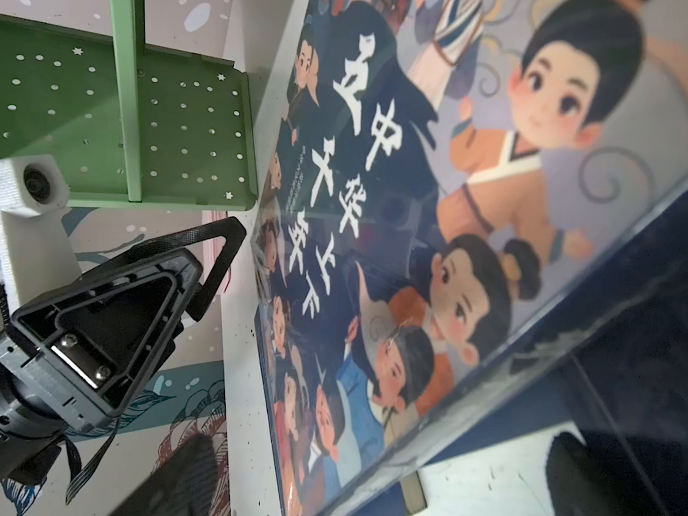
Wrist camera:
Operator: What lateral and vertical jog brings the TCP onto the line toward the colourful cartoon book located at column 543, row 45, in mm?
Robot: 29 mm to the right and 84 mm up to line up with the colourful cartoon book located at column 543, row 45.
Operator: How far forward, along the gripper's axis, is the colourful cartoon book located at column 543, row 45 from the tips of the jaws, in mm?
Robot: The colourful cartoon book located at column 543, row 45: 13 mm.
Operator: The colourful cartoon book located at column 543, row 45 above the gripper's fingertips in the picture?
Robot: Yes.
